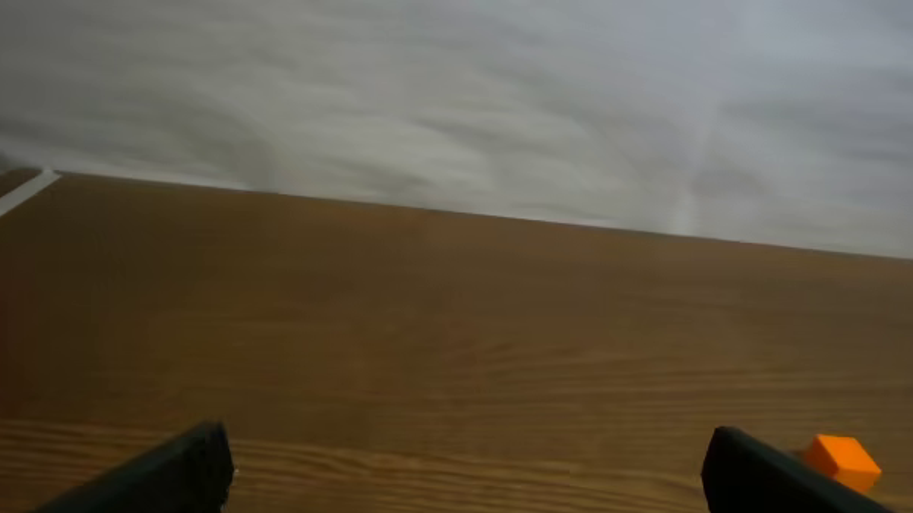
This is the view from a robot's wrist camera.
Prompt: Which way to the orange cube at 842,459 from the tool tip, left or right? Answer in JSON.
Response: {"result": "right"}

